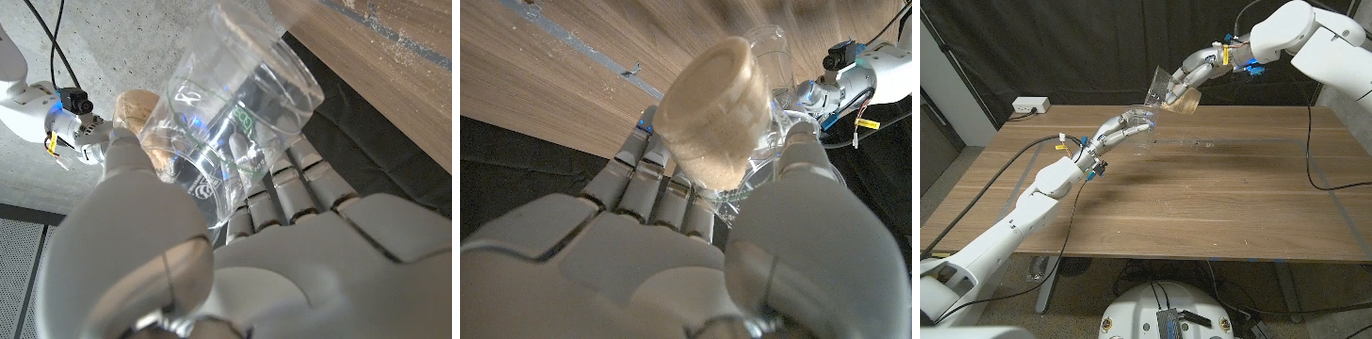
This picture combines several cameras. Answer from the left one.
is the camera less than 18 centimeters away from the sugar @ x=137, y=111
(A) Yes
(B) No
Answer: B
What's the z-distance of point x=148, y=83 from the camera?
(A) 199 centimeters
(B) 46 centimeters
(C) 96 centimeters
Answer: C
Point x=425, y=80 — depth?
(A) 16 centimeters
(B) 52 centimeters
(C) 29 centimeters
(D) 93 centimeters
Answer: C
